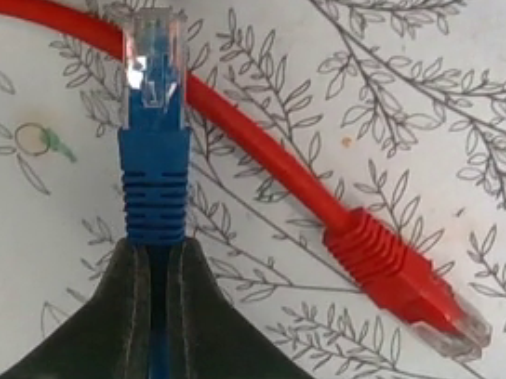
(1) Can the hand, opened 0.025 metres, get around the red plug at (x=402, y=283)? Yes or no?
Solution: yes
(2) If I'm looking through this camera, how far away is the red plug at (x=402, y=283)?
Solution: 0.159 metres
